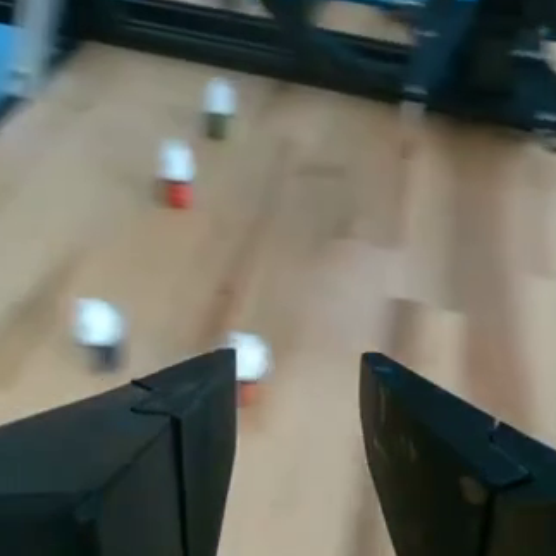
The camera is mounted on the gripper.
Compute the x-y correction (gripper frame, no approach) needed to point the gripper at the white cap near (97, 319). Left: 0.086m; down: 0.058m.
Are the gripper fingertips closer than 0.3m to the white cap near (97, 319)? Yes.
